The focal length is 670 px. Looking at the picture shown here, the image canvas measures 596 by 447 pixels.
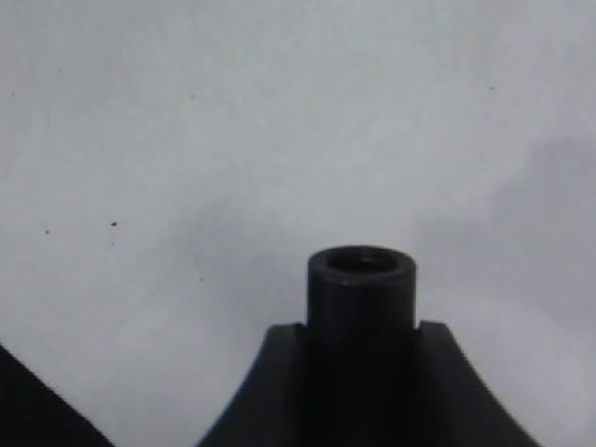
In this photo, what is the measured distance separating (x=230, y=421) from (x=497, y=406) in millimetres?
34

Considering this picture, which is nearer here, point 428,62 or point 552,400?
point 428,62

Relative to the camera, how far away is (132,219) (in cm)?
24.2

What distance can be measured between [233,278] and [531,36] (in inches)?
5.19

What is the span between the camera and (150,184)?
238 mm

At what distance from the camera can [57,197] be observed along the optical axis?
0.24m

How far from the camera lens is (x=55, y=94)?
234 mm

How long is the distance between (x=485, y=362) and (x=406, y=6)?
0.420 ft

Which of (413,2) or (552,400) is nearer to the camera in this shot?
(413,2)

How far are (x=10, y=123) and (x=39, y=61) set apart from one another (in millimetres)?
24

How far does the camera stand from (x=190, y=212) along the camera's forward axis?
239 mm

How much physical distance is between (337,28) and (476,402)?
0.16 metres

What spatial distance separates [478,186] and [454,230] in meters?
0.02

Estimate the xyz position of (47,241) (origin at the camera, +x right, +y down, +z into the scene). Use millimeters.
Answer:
(-87, 6, 247)

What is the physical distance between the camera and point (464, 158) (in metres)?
0.23

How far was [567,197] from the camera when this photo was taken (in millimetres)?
225

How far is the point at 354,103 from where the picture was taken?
22.5 centimetres

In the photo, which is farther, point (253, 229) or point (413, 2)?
point (253, 229)

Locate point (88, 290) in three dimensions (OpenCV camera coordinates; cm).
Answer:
(-7.3, 2.3, 24.9)

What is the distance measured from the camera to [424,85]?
0.22 meters

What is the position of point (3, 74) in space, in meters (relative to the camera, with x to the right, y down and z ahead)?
(-0.099, -0.050, 0.235)
